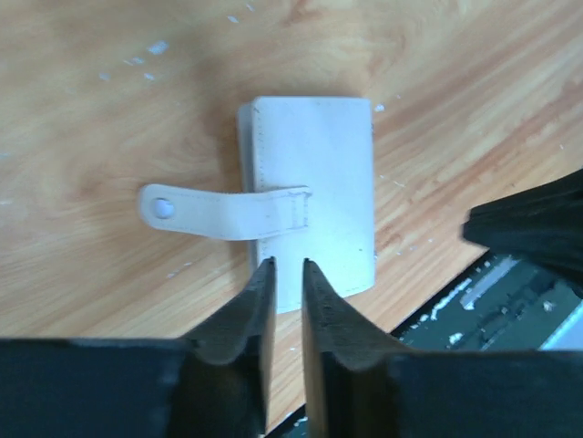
Is the point at (259, 286) further away from the camera than the point at (283, 137)?
No
Can you tell how far the point at (501, 296) is from the camera, in metres?
0.316 m
How far is the point at (259, 286) from the point at (197, 250), in metres?
0.092 m
Determine whether the point at (197, 250) or the point at (382, 176) is closer to the camera.
The point at (197, 250)
